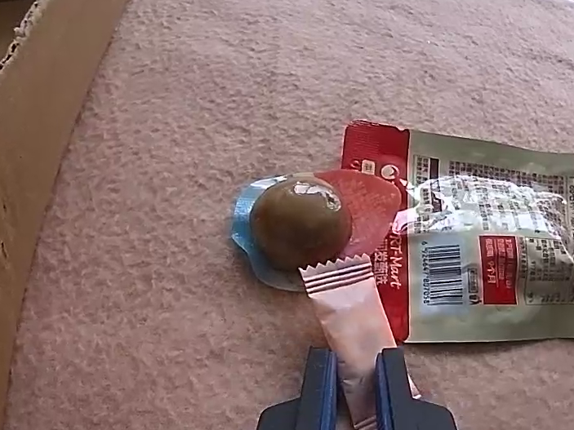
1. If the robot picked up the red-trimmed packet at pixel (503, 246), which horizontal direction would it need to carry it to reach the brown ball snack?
left
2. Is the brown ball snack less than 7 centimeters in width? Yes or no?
yes
